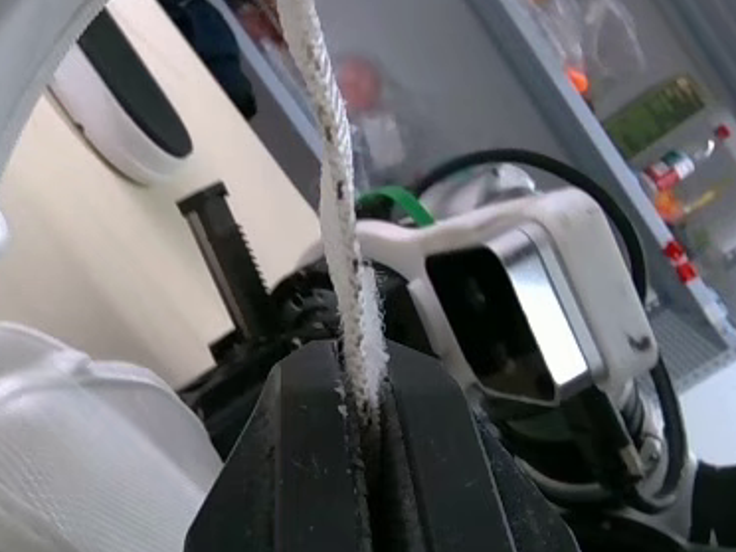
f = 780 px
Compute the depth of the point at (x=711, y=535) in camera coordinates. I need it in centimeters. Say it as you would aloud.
Thirty-six centimetres.
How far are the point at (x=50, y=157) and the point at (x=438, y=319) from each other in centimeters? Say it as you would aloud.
Twenty centimetres.
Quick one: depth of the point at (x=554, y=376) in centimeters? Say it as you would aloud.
Seventeen centimetres.
